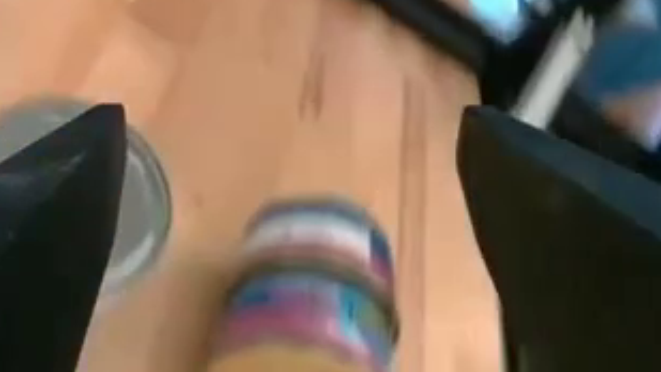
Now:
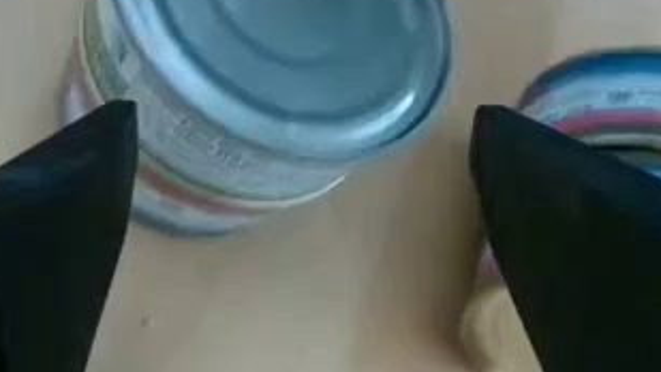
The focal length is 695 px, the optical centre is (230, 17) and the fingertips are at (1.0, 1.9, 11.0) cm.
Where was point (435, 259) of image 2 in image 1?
[183, 345]
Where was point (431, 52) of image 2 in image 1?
[159, 219]
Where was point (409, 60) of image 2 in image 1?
[146, 225]
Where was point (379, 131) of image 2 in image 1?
[134, 270]
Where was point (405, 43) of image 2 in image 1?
[145, 215]
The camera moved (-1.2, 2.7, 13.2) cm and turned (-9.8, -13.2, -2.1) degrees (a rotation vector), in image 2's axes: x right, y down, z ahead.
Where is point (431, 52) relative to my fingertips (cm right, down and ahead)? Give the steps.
Match in image 1: (159, 219)
Lens distortion: small
With the camera's turn undone = (159, 219) rotated by (9.8, 13.2, 2.1) degrees = (315, 95)
Disparity in x = 315 − 431 = -116 px
Pixels from centre = 315 − 230 = 85 px
Depth = (focal length × move right − pixels from centre × move ahead) / disparity = (695 × (-1.2) − 85 × 13.2) / (-116) = (-834 − 1122) / (-116) = -1956 / (-116) = 16.9 cm
Right of the camera = (x − centre x) × depth / focal length = (431 − 230) × 16.9 / 695 = 4.9 cm
Down from the camera = (y − centre y) × depth / focal length = (52 − 17) × 16.9 / 695 = 0.9 cm
From the fingertips = (right, down, depth) − fingertips = (4.9, 0.9, 16.9) − (1.0, 1.9, 11.0) = (3.9, -1.0, 5.9) cm
If I closed now, would that point be between the fingertips? no
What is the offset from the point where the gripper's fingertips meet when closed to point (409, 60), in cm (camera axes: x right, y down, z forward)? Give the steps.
Match in image 1: (146, 225)
Lens distortion: small
With the camera's turn undone = (146, 225) rotated by (9.8, 13.2, 2.1) degrees = (302, 100)
Disparity in x = 302 − 409 = -107 px
Pixels from centre = 302 − 230 = 72 px
Depth = (focal length × move right − pixels from centre × move ahead) / disparity = (695 × (-1.2) − 72 × 13.2) / (-107) = (-834 − 950.4) / (-107) = -1784.4 / (-107) = 16.7 cm
Right of the camera = (x − centre x) × depth / focal length = (409 − 230) × 16.7 / 695 = 4.3 cm
Down from the camera = (y − centre y) × depth / focal length = (60 − 17) × 16.7 / 695 = 1.0 cm
From the fingertips = (right, down, depth) − fingertips = (4.3, 1.0, 16.7) − (1.0, 1.9, 11.0) = (3.3, -0.9, 5.7) cm
If I closed now, would that point be between the fingertips? no
